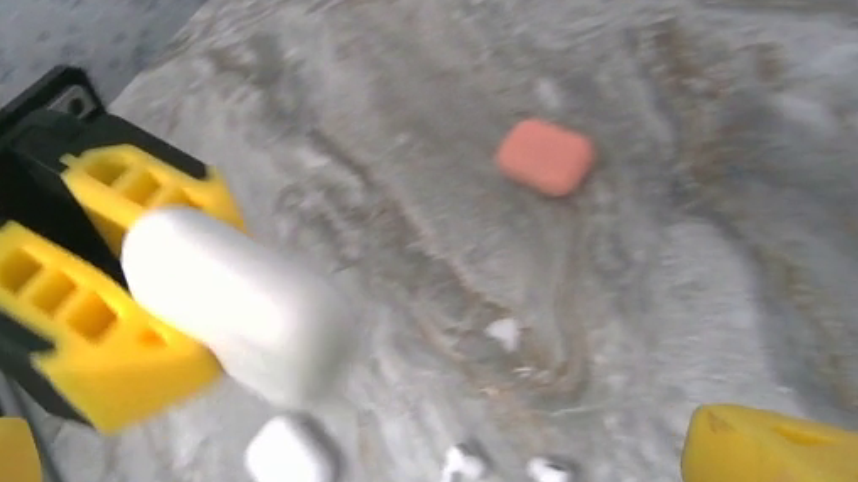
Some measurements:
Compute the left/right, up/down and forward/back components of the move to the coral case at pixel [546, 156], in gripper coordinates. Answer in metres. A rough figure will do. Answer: Right: 0.12 metres, down: 0.09 metres, forward: 0.33 metres
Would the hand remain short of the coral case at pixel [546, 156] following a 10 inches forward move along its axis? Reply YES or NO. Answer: YES
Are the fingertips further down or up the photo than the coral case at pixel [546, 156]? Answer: Down
